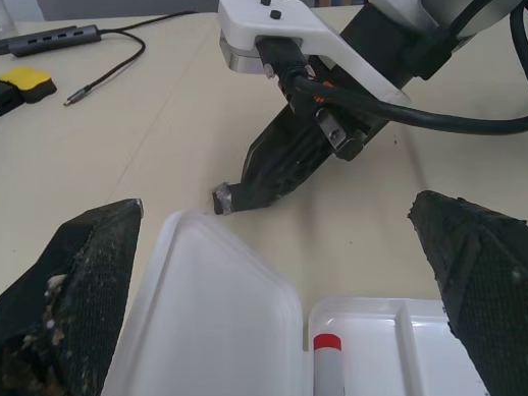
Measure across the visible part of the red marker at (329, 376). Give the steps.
True span ≈ 1.3 cm
Edge pixels: (314, 376), (342, 376)
Apparent span = 342 − 314 = 28 px
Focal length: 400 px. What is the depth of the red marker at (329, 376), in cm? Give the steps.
Distance = focal length × true span ÷ apparent span = 400 × 1.3 ÷ 28 = 18.6 cm
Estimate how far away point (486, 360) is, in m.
0.072
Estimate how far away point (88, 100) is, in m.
0.428
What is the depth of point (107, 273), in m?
0.077
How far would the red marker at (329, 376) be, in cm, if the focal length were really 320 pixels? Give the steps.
Distance = focal length × true span ÷ apparent span = 320 × 1.3 ÷ 28 = 14.9 cm
